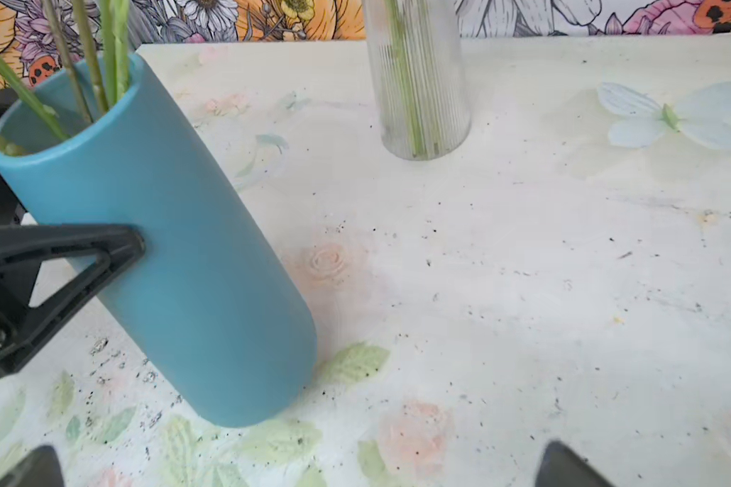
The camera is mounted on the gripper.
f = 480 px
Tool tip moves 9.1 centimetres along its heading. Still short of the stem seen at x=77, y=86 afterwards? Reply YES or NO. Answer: YES
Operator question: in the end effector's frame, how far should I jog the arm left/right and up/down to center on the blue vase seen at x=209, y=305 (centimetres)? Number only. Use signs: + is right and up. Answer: (-4.6, -6.3)
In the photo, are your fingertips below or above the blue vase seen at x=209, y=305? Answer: below
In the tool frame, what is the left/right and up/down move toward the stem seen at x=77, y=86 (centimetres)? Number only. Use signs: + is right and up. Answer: (-10.0, +3.3)
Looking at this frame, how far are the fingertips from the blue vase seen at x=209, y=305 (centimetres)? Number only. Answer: 14.6
